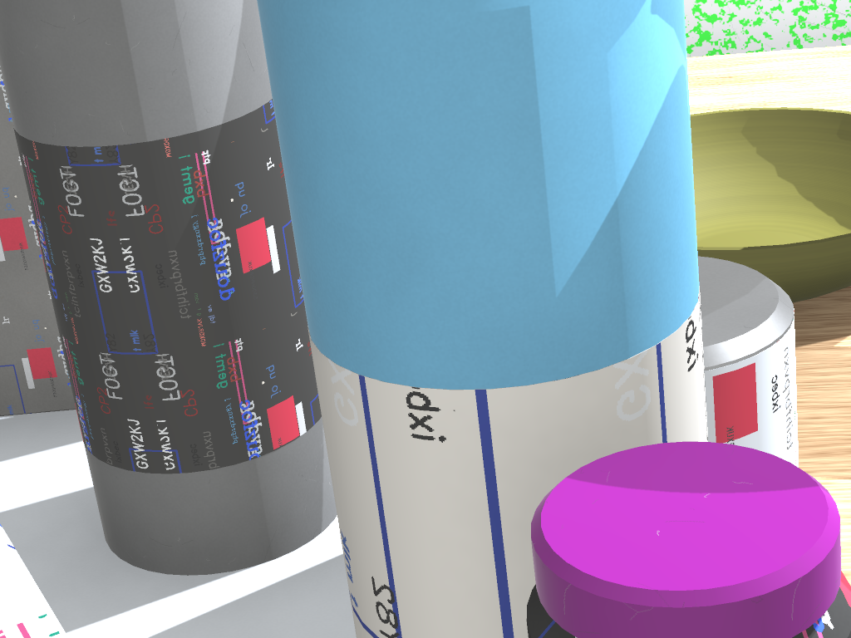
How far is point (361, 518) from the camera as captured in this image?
385 mm

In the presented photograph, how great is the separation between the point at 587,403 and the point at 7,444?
1.313 feet

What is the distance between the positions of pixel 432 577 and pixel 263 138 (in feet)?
0.707

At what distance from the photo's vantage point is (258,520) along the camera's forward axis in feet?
1.933

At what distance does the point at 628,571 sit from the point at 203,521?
308 mm

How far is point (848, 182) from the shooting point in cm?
80.7

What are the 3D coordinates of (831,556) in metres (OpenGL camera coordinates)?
(0.070, -0.041, -0.300)

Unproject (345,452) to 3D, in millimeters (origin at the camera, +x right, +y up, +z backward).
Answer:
(-18, -29, -382)

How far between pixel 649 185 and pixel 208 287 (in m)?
0.234

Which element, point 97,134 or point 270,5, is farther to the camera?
point 97,134

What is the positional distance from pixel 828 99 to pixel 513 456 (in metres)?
0.673

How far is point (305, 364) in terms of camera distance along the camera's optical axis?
0.589m

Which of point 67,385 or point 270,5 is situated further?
point 67,385

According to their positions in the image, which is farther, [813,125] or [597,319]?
[813,125]

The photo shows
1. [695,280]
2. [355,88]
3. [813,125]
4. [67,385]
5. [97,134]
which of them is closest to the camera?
[355,88]

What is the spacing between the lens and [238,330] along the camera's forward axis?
562 millimetres

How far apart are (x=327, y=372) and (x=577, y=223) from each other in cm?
7.0

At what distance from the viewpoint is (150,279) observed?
1.797ft

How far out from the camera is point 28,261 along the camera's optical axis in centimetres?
69.4

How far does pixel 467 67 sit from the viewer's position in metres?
0.324

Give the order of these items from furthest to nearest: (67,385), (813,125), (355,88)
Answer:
(813,125) > (67,385) > (355,88)

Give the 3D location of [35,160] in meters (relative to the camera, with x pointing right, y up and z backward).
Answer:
(-0.123, 0.050, -0.547)

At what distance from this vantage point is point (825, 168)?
2.681ft
